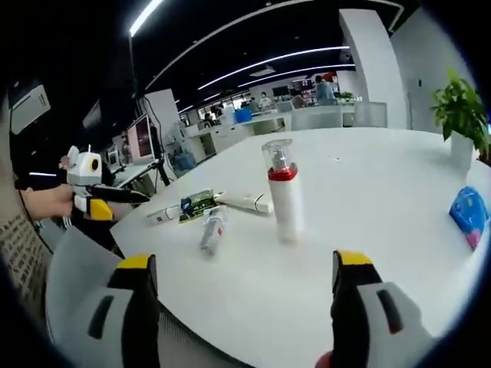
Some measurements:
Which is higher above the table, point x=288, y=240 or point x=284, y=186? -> point x=284, y=186
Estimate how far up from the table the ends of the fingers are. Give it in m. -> 0.112
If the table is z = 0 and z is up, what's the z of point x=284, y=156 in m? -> 0.148
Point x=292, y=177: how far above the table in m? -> 0.120
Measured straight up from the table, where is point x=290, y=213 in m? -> 0.063
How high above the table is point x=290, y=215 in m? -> 0.060
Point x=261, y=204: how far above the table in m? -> 0.025
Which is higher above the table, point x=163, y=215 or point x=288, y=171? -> point x=288, y=171
